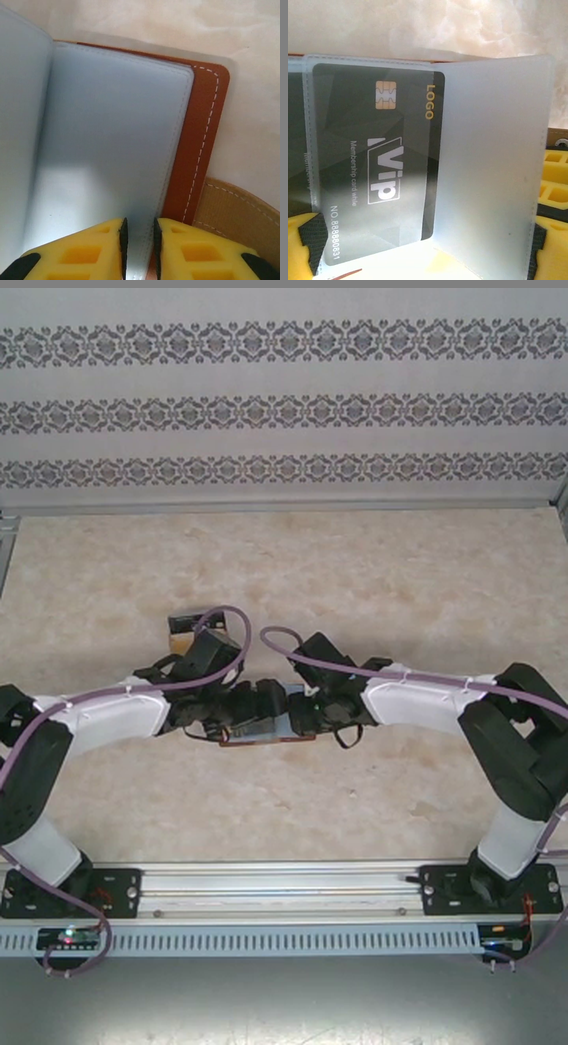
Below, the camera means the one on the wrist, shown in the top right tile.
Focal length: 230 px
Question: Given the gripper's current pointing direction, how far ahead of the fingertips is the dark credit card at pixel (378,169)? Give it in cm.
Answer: approximately 1.4 centimetres

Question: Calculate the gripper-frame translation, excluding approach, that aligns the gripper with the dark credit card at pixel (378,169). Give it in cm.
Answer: left: 1.9 centimetres; up: 1.8 centimetres

